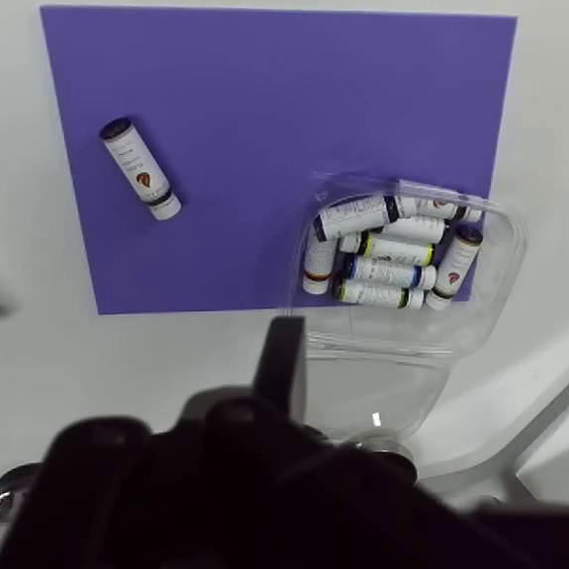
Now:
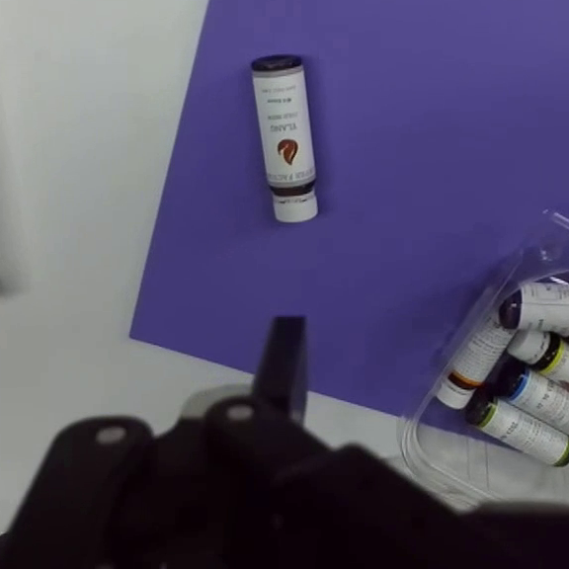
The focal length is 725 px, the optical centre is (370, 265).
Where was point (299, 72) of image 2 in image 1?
[132, 130]
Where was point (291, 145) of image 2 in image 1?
[145, 175]
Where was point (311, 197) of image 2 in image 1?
[173, 198]
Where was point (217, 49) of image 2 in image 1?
[76, 128]
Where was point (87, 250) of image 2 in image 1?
[49, 271]
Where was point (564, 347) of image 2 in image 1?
[372, 236]
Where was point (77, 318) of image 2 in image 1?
[61, 313]
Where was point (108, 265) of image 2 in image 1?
[66, 276]
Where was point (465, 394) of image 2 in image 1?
[322, 284]
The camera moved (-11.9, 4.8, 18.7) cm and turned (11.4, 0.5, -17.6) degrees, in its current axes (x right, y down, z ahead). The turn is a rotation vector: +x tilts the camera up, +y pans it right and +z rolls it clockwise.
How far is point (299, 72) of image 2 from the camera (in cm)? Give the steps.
Same point in image 1: (132, 130)
Lens distortion: small
With the camera's turn undone = (132, 130) rotated by (-11.4, -0.5, 17.6) degrees = (160, 209)
Parallax in x = 160 − 299 = -139 px
Pixels from centre = 160 − 370 = -210 px
Depth = (focal length × move right − pixels from centre × move ahead) ÷ parallax = (725 × (-11.9) − (-210) × 18.7) ÷ (-139) = (-8627.5 − (-3927)) ÷ (-139) = -4700.5 ÷ (-139) = 33.8 cm
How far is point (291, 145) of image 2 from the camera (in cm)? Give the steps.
Same point in image 1: (145, 175)
Lens distortion: small
With the camera's turn undone = (145, 175) rotated by (-11.4, -0.5, 17.6) degrees = (157, 253)
Parallax in x = 157 − 291 = -134 px
Pixels from centre = 157 − 370 = -213 px
Depth = (focal length × move right − pixels from centre × move ahead) ÷ parallax = (725 × (-11.9) − (-213) × 18.7) ÷ (-134) = (-8627.5 − (-3983.1)) ÷ (-134) = -4644.4 ÷ (-134) = 34.7 cm
